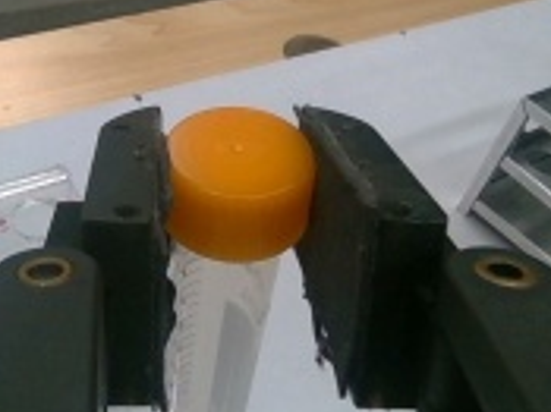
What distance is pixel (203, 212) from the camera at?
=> 9 centimetres, roughly.
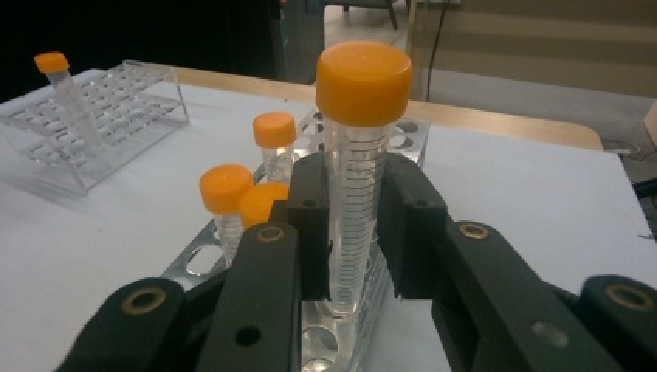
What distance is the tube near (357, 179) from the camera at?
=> 8 centimetres, roughly.
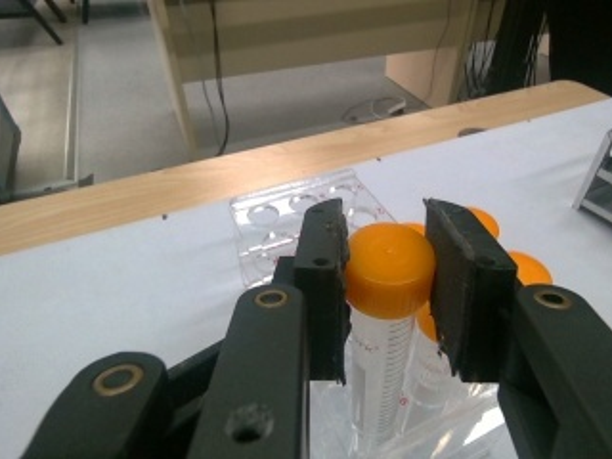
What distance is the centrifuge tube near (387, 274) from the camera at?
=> 10 centimetres, roughly.
